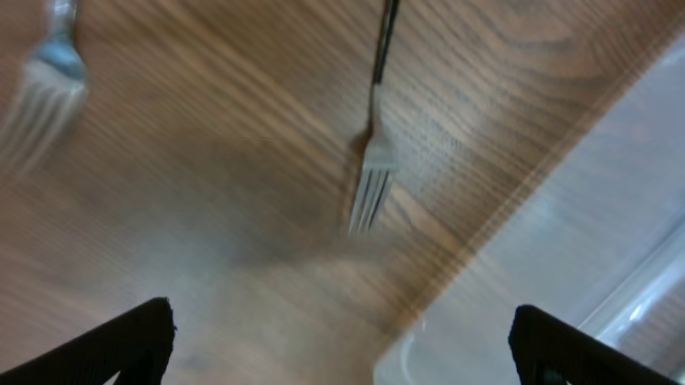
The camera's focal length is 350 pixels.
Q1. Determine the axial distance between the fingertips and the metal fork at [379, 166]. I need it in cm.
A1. 11.2 cm.

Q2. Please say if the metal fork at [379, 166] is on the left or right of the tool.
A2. Right.

